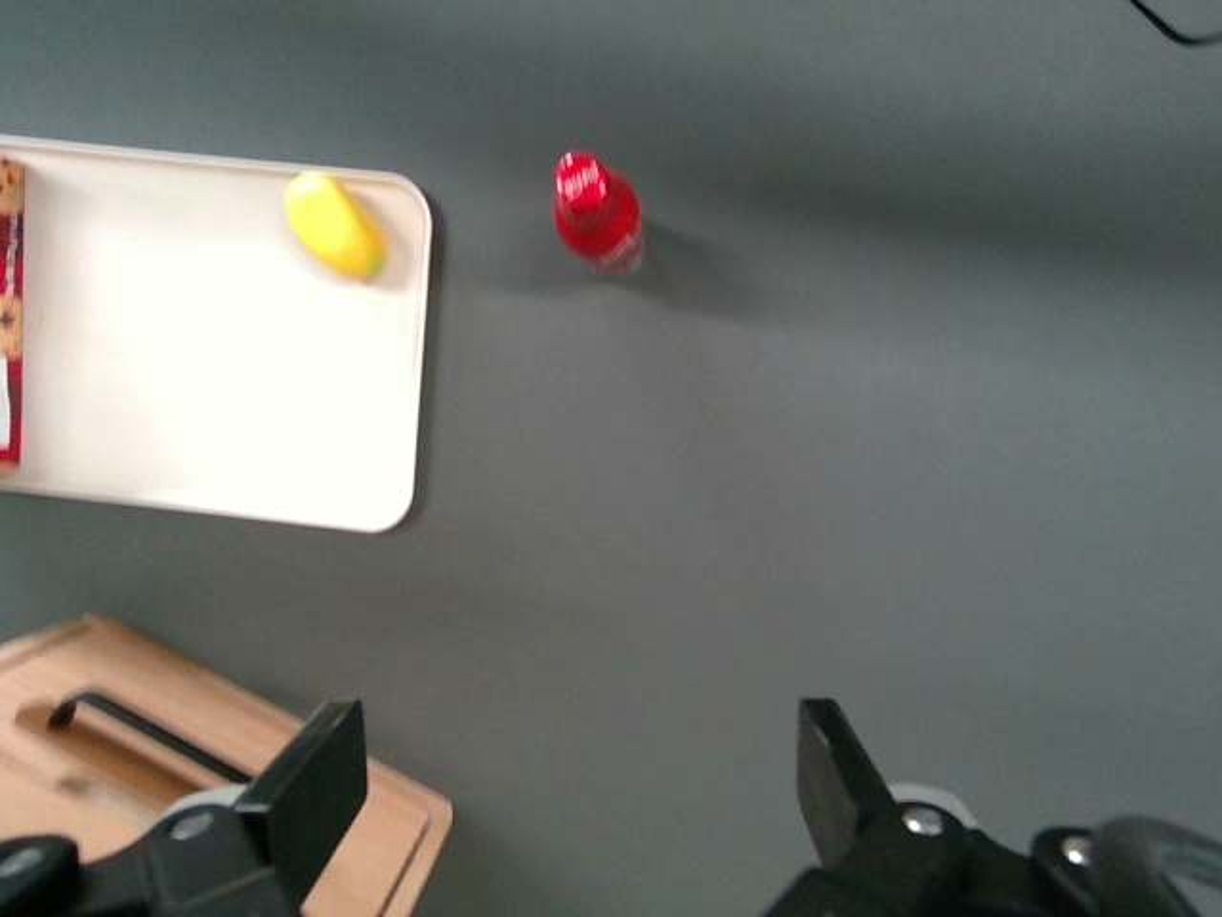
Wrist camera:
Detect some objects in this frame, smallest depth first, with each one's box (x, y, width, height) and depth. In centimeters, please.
1. red bottle: [554, 151, 89, 124]; 38.6 cm
2. wooden box: [0, 617, 453, 300]; 45.0 cm
3. yellow lemon: [284, 172, 102, 109]; 50.8 cm
4. red cookie package: [0, 157, 25, 317]; 56.5 cm
5. white tray: [0, 136, 432, 395]; 57.1 cm

